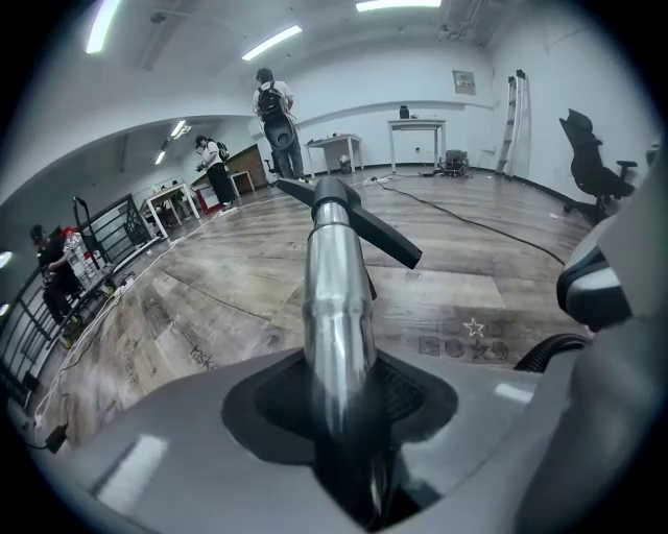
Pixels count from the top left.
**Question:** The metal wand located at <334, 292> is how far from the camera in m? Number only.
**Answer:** 0.087

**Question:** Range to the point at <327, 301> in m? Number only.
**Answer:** 0.084

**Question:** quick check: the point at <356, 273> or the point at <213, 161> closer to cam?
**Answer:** point at <356, 273>

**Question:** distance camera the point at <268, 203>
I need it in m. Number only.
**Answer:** 1.414

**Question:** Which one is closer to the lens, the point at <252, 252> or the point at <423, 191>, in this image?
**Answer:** point at <252, 252>

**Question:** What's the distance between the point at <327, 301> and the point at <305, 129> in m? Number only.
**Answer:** 4.810

